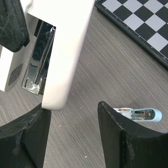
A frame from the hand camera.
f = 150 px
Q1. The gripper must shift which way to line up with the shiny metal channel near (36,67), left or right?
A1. Left.

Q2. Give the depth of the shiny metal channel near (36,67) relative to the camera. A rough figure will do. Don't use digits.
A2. Ten centimetres.

